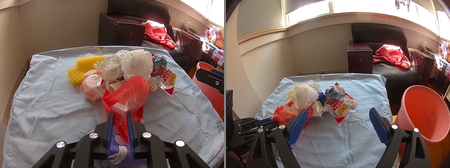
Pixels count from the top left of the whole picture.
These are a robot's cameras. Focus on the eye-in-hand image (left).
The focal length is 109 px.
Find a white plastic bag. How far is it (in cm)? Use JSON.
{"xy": [137, 65], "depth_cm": 17.5}
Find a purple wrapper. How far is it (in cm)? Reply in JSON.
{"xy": [121, 155], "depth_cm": 11.0}
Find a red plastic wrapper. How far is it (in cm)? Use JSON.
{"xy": [126, 91], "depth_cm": 12.9}
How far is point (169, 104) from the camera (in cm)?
22.7
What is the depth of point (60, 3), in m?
0.731
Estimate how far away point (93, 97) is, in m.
0.193
